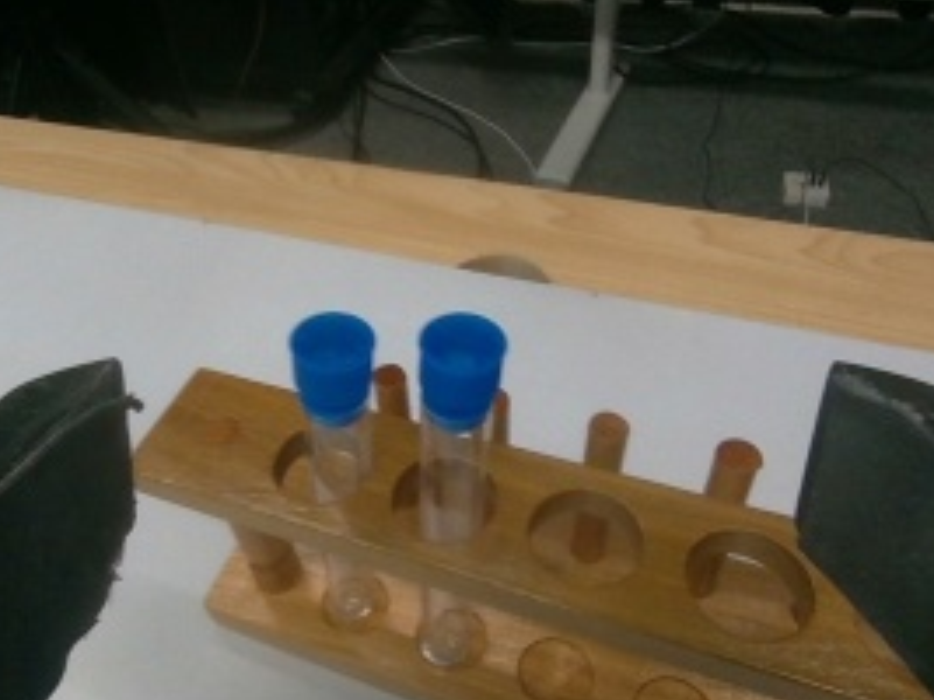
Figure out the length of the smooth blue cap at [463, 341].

roughly 0.9 inches

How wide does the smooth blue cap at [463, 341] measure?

roughly 0.5 inches

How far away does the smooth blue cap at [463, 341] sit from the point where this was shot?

roughly 5.5 inches

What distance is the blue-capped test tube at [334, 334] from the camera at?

roughly 5.8 inches

